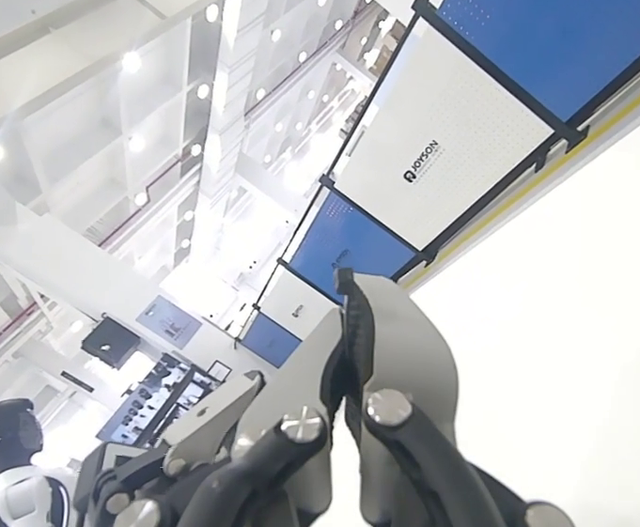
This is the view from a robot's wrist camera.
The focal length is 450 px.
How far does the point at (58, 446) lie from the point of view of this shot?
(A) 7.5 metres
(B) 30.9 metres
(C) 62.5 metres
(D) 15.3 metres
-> (A) 7.5 metres
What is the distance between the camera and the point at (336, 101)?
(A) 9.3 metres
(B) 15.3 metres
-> (A) 9.3 metres
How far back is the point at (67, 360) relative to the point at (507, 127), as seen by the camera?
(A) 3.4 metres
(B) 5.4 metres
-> (B) 5.4 metres
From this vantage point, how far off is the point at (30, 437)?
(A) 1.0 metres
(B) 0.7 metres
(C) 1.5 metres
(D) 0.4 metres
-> (C) 1.5 metres
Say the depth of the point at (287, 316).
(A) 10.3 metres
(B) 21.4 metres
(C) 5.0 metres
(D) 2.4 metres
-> (C) 5.0 metres
